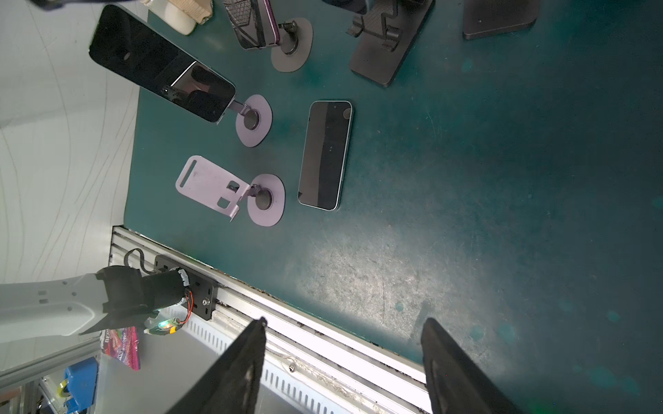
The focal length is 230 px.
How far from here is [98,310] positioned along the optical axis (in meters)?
0.337

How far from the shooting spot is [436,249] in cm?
27.8

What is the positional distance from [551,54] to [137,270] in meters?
0.645

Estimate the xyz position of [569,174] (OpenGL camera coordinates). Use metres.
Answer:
(0.221, 0.023, -0.228)

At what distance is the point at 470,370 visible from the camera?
0.221 ft

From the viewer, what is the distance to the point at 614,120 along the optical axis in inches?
8.51

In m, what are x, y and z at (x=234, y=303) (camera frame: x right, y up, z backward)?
(-0.197, -0.176, -0.418)

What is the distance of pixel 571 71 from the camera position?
23.1cm

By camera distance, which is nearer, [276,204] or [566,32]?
[566,32]

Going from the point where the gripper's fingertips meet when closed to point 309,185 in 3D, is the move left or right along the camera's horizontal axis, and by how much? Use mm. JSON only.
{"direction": "left", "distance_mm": 50}

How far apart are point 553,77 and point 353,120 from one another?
0.724 ft

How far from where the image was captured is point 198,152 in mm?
479

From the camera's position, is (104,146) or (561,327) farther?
(104,146)

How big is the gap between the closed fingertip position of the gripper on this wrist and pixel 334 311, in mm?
258

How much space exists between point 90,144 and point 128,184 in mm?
109

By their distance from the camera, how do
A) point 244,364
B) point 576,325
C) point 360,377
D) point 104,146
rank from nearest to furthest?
point 244,364 → point 576,325 → point 360,377 → point 104,146

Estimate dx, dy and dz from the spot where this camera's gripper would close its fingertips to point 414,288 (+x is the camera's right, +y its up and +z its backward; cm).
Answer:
(8.8, -5.2, -19.3)

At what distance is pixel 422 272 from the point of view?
284mm

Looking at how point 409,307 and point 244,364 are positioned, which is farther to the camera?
point 409,307

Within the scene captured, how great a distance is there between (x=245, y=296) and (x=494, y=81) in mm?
469

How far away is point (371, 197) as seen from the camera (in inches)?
12.39

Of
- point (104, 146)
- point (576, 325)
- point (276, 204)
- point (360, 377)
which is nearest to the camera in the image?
point (576, 325)

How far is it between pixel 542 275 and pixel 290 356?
0.346 meters

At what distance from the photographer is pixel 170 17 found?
46.6cm

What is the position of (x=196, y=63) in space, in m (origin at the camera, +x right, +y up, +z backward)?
(-0.195, 0.168, -0.307)

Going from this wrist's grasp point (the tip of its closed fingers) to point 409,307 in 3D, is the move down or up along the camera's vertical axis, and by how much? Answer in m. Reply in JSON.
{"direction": "down", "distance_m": 0.075}

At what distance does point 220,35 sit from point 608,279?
2.189ft
